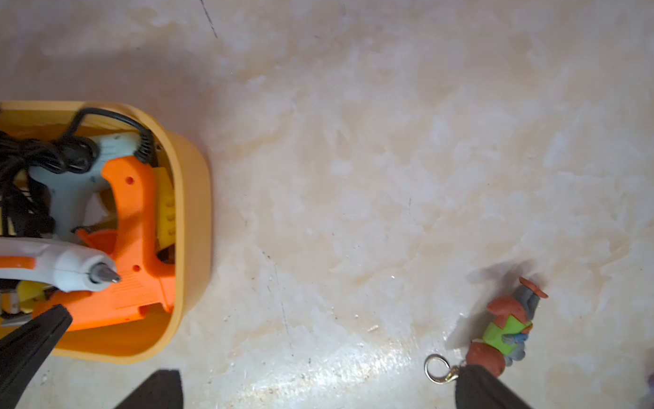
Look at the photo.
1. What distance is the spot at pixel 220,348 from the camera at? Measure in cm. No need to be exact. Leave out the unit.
28
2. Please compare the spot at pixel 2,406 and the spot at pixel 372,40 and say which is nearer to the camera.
spot at pixel 2,406
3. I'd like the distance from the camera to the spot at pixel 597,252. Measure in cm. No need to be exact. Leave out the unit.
24
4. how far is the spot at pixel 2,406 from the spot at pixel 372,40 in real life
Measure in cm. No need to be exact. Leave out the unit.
31
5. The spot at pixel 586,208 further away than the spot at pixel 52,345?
Yes
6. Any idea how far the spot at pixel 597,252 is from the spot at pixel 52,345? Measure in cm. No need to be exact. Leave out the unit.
37
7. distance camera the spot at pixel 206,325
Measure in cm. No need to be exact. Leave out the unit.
28
